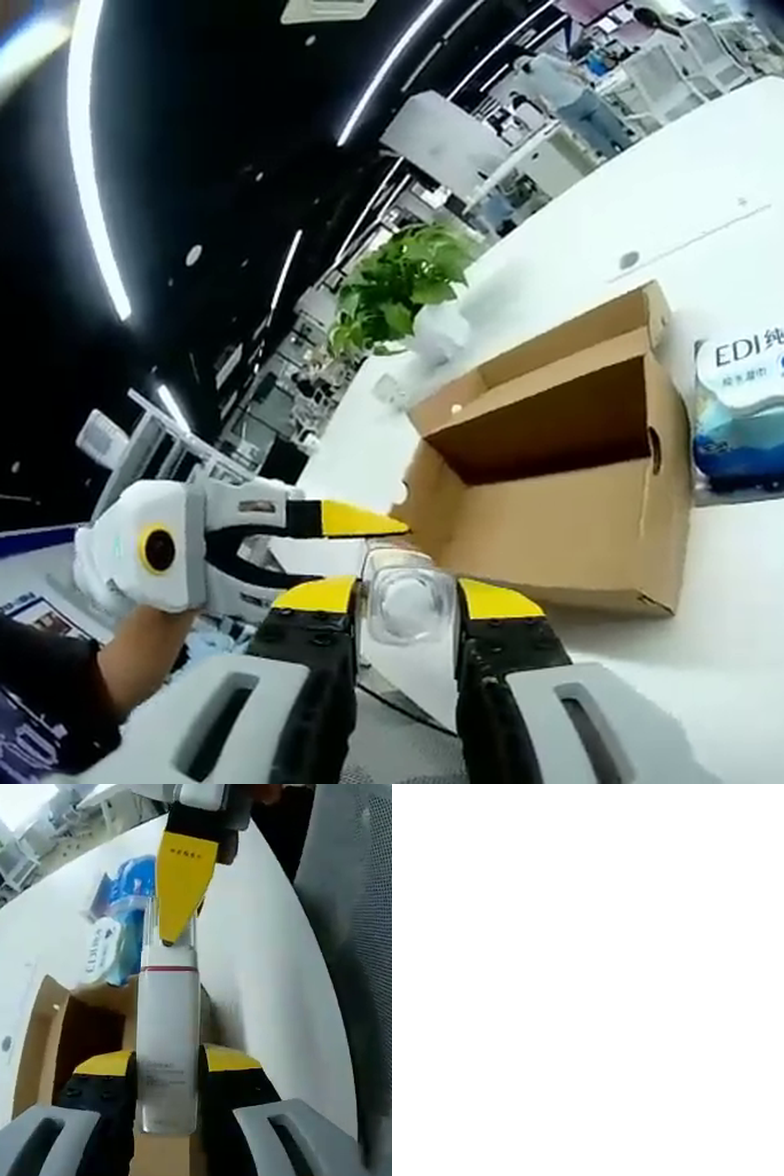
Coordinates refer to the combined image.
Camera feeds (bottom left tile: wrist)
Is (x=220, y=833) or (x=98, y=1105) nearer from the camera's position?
(x=98, y=1105)

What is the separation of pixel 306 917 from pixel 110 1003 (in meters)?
0.283

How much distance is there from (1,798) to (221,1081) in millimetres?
6184

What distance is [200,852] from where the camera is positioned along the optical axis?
3.76 inches

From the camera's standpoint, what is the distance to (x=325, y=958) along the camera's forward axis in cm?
29.1

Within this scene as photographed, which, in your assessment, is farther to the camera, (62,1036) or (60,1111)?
(62,1036)

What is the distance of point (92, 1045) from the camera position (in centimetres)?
27.5

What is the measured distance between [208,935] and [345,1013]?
222 millimetres

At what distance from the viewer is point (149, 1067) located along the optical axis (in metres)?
0.102

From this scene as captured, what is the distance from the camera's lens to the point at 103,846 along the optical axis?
689 millimetres

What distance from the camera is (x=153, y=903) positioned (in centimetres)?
12.1

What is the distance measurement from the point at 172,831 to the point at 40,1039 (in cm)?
39.0

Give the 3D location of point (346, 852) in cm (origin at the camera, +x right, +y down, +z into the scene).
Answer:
(17.4, -12.9, 20.3)

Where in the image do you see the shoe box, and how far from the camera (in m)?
(70, 1051), 0.243 m

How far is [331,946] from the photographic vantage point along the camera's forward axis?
0.274 metres

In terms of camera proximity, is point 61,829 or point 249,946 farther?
point 61,829

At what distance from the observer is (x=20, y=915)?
70.0cm

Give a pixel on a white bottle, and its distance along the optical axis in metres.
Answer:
(168,1022), 0.106 metres

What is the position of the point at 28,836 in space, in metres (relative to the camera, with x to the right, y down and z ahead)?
(-2.747, -2.327, 2.767)
